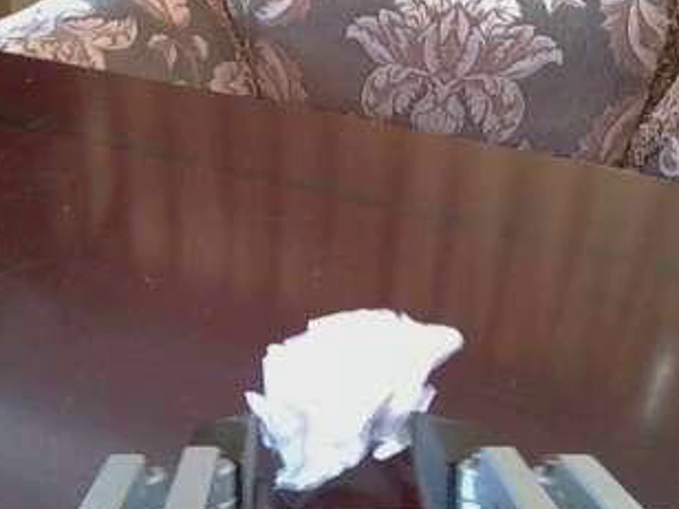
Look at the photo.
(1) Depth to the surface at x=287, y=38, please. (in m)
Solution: 1.343m
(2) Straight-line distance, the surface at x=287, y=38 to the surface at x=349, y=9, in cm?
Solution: 10.7cm
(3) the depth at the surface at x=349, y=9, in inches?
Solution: 51.7in
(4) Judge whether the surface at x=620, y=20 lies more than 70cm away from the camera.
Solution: yes
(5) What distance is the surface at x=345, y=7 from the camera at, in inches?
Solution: 51.8in
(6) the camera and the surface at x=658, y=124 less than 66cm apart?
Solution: no
